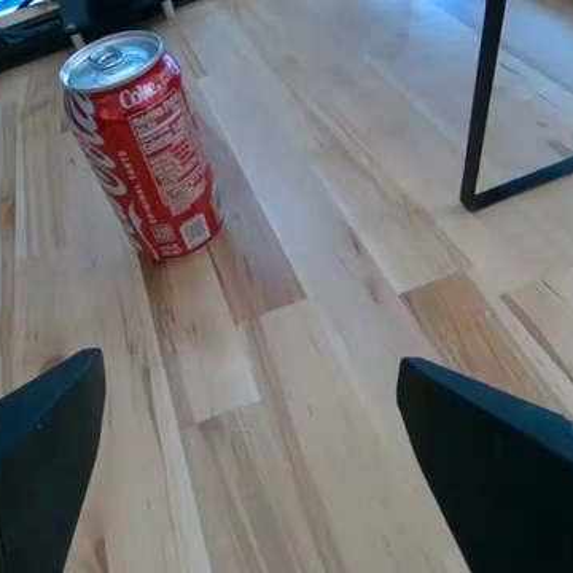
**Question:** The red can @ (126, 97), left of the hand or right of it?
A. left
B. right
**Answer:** A

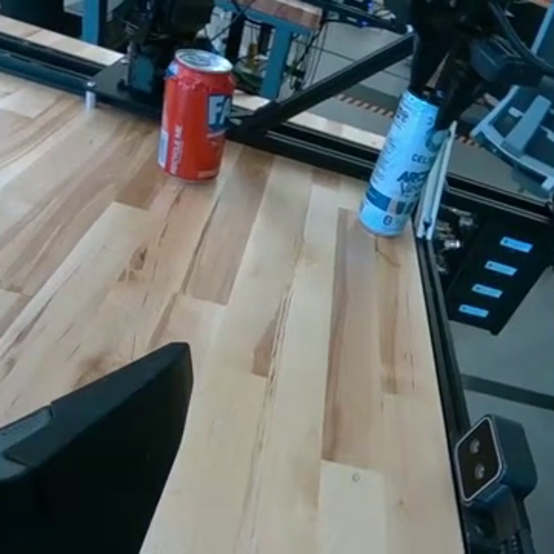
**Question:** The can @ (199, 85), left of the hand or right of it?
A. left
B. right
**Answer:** A

